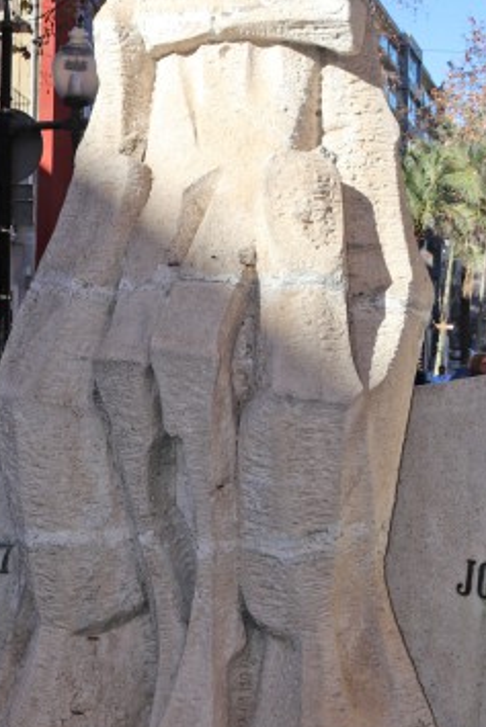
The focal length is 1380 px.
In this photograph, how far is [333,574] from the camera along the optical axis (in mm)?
4017

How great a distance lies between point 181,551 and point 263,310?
80 centimetres

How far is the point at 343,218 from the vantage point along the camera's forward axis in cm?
415

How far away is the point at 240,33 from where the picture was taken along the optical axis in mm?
4257

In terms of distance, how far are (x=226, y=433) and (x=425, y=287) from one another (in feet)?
2.63

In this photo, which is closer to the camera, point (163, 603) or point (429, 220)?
point (163, 603)

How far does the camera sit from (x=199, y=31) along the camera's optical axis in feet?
14.1

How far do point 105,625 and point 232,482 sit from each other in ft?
2.13

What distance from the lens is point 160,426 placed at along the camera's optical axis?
420cm

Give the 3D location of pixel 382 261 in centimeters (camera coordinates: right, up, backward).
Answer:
(42, 31, -429)

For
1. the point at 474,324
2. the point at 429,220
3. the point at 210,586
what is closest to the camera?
the point at 210,586

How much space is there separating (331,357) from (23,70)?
113 feet

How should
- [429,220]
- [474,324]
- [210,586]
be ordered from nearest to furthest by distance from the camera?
[210,586] → [429,220] → [474,324]

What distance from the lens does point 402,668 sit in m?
4.25

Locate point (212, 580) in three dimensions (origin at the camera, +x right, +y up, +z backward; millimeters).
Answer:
(-92, -649, -4111)

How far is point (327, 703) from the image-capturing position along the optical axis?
13.1 feet

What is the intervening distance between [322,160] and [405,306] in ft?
1.64

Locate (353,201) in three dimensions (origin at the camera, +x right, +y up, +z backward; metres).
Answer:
(0.34, 0.49, -4.28)

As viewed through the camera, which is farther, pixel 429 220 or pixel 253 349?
pixel 429 220

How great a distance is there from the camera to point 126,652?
435 cm

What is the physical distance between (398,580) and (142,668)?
35.6 inches

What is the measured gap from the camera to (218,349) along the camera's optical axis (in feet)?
13.2

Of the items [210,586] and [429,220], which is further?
[429,220]
